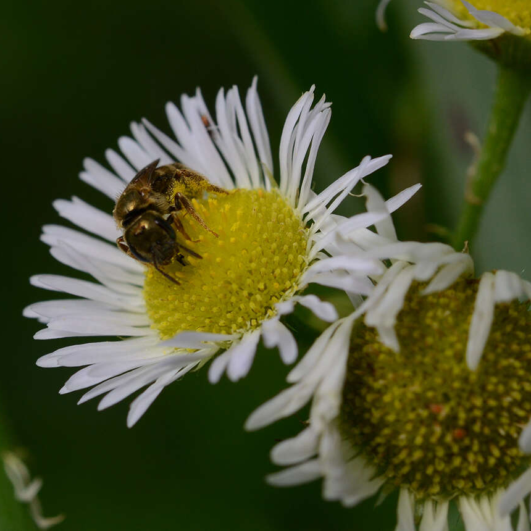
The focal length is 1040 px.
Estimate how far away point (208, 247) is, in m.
0.041
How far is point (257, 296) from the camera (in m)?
0.040
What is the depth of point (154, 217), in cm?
4.1
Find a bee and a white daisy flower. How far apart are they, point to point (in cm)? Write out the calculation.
Bee: pixel (160, 213), depth: about 4.1 cm
White daisy flower: pixel (226, 263), depth: about 4.1 cm
Offset in the image plane: about 0.3 cm
Depth offset = 4.1 - 4.1 = 0.0 cm
Straight-line distance = sqrt(offset in the image plane^2 + depth offset^2) = sqrt(0.3^2 + 0.0^2) = 0.3 cm
